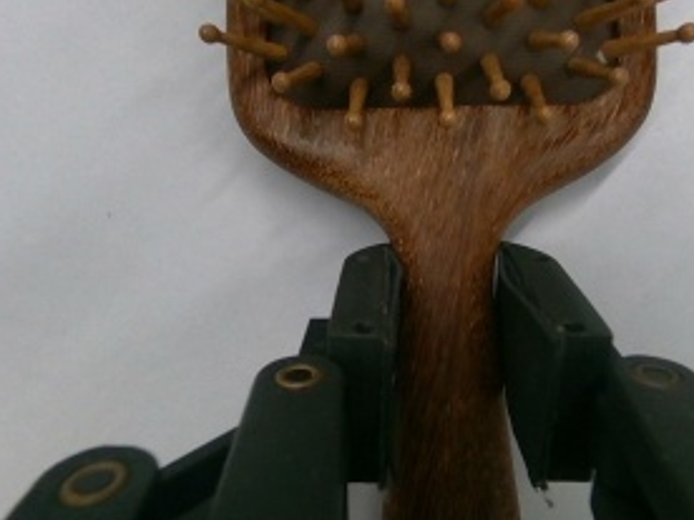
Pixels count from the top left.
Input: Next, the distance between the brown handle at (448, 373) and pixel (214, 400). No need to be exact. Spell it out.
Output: Two inches
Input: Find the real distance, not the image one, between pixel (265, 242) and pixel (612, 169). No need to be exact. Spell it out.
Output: Three inches
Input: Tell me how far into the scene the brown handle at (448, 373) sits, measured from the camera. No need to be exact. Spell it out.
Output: Three inches
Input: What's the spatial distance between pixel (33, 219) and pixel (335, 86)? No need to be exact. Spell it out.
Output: Three inches
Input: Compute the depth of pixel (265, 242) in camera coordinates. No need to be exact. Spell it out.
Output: Four inches
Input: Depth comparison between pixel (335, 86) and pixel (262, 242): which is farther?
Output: Pixel (262, 242)
